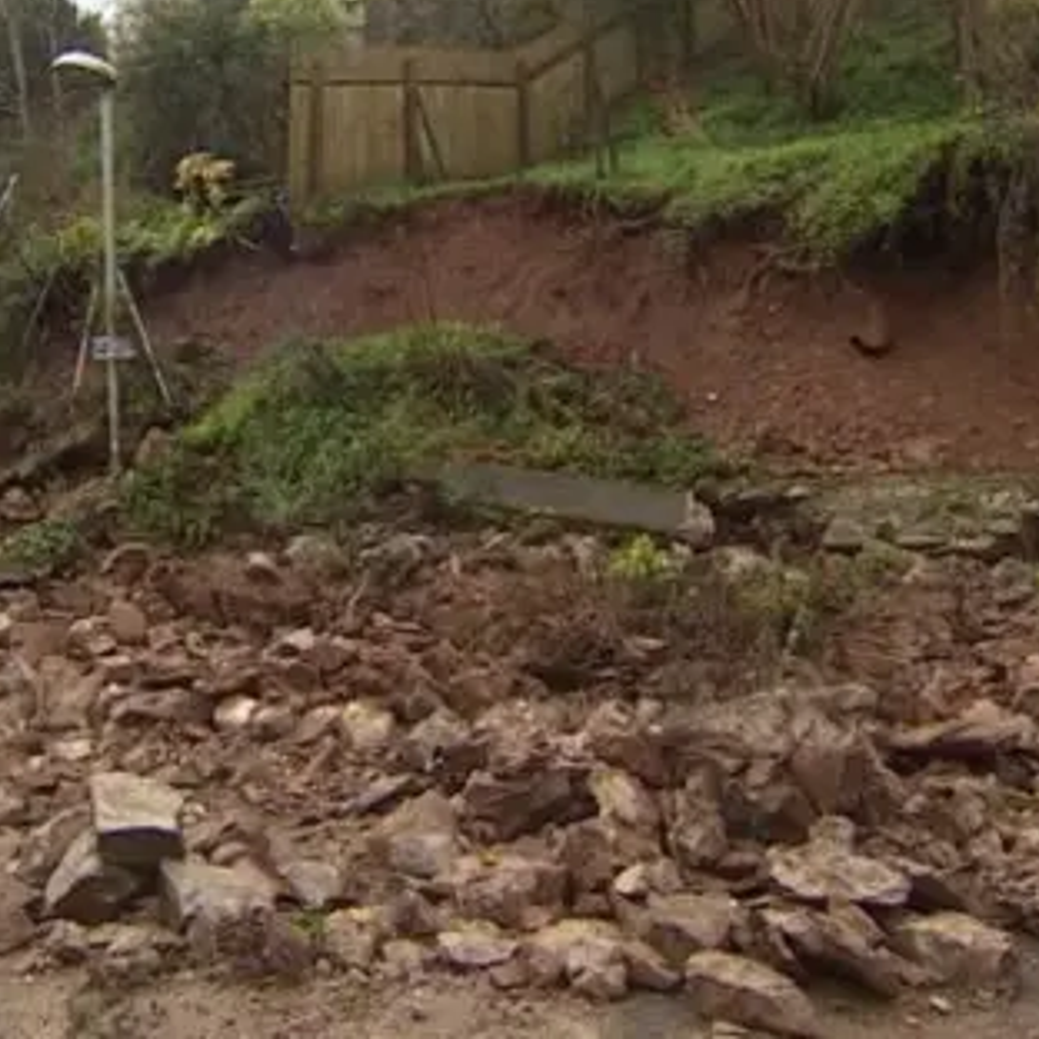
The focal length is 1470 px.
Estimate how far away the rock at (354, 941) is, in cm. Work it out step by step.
Edge pixels: (318, 933), (389, 933)
Actual size: about 20.5 cm
Size in pixels = 389 - 318 = 71 px
Depth = focal length * actual size / size in pixels = 1470 * 20.5 / 71 = 424.4 cm
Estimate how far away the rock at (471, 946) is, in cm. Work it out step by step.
Edge pixels: (436, 947), (516, 943)
Actual size: about 22.4 cm
Size in pixels = sqrt((516 - 436)^2 + (947 - 943)^2) = 80 px
Depth = focal length * actual size / size in pixels = 1470 * 22.4 / 80 = 411.6 cm
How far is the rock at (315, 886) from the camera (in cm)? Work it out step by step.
Edge pixels: (277, 873), (344, 873)
Actual size: about 20.7 cm
Size in pixels = 344 - 277 = 67 px
Depth = focal length * actual size / size in pixels = 1470 * 20.7 / 67 = 454.2 cm
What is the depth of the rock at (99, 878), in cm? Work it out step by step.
Edge pixels: (101, 851), (45, 916)
Actual size: about 26.3 cm
Size in pixels = sqrt((101 - 45)^2 + (916 - 851)^2) = 86 px
Depth = focal length * actual size / size in pixels = 1470 * 26.3 / 86 = 449.5 cm
